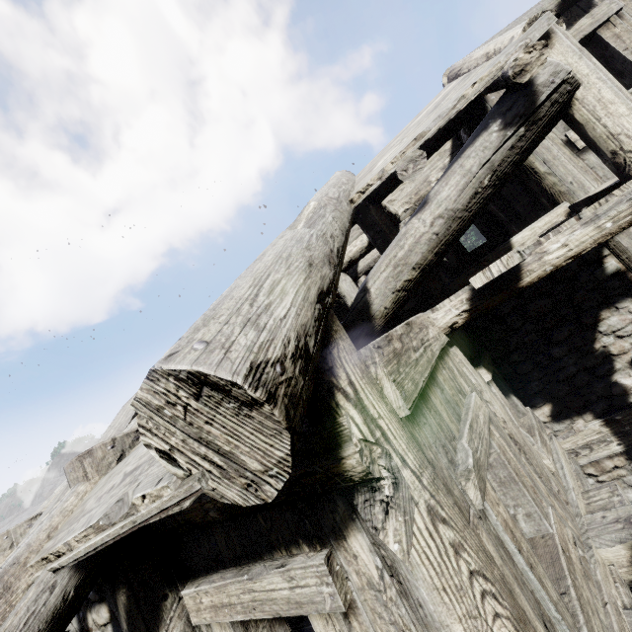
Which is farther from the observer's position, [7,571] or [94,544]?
[7,571]

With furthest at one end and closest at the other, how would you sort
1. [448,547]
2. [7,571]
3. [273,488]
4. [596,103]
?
[596,103] → [7,571] → [448,547] → [273,488]

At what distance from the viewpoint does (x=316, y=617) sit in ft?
5.57

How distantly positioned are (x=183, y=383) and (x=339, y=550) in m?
1.35

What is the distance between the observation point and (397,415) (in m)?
1.63

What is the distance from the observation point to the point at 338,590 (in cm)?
156

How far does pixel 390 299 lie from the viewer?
3.70 meters

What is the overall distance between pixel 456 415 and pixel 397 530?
53.7 inches

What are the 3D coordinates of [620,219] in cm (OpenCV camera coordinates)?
(263, -83, 273)

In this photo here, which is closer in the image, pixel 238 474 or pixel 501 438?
pixel 238 474

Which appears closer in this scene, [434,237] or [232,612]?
[232,612]

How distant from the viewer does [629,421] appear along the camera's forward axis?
178 inches

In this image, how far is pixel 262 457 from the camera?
958 mm

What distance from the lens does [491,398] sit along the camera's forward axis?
342cm

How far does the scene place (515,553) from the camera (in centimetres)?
182

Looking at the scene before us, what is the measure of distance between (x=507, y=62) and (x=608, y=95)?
0.92 metres

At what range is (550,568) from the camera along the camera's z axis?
2.29 meters

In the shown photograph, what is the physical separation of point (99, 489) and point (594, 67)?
5108 millimetres

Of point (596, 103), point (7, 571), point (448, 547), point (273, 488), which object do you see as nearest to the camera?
point (273, 488)

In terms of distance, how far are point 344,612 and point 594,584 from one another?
98.2 inches

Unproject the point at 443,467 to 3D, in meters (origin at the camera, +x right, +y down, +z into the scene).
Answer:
(0.72, 0.85, 1.77)

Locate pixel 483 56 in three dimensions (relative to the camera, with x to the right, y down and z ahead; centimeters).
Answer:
(199, -308, 375)

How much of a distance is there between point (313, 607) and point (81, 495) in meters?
1.78
